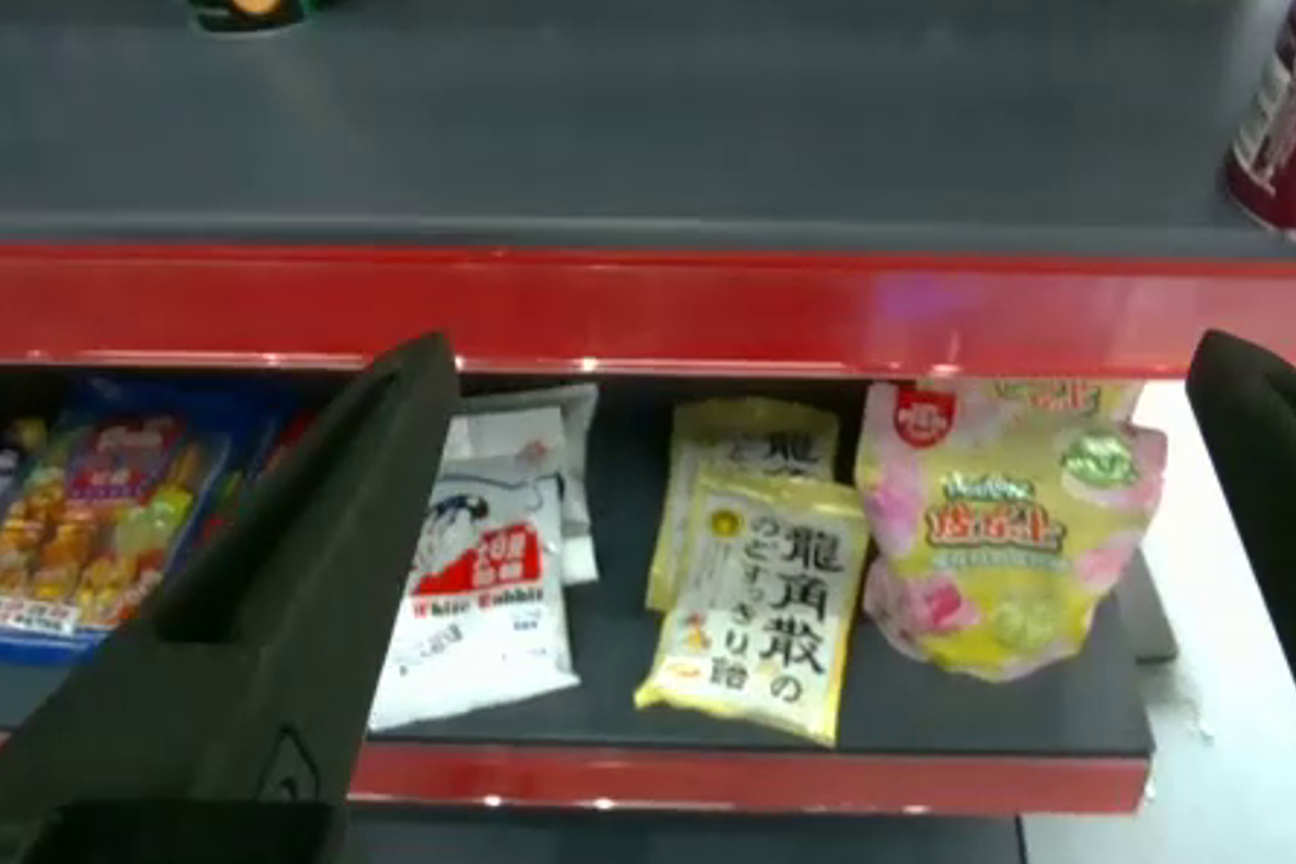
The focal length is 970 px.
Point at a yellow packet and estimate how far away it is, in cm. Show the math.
Pixel: (757, 626)
Edges: (683, 583), (852, 618)
Apparent size = √((852 - 683)² + (618 - 583)²) = 173 px
Real size ≈ 11.6 cm
Depth = focal length · real size / apparent size = 970 · 11.6 / 173 = 65.0 cm
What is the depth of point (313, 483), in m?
0.10
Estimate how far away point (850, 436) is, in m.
0.77
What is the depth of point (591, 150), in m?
0.34
